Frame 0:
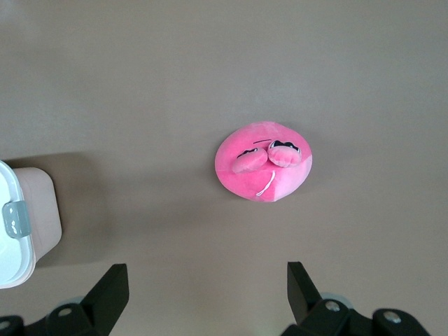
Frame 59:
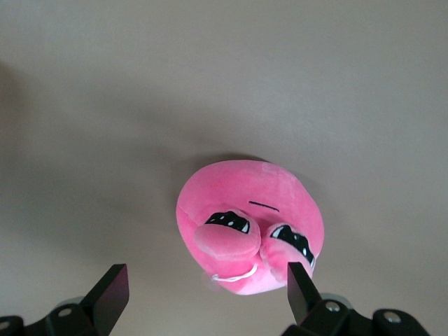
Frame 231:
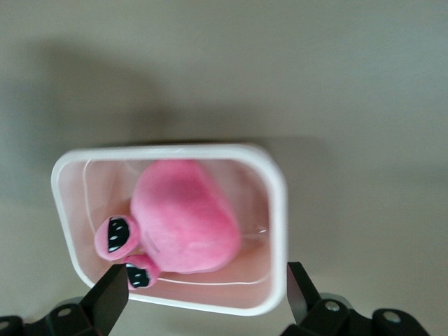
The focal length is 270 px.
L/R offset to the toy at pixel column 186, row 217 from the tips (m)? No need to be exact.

Left by 0.04 m.

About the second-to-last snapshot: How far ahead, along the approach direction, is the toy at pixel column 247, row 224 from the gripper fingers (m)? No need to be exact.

0.08 m.

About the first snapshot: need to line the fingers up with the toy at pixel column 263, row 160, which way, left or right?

Right.

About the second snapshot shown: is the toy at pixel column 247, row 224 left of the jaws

No.

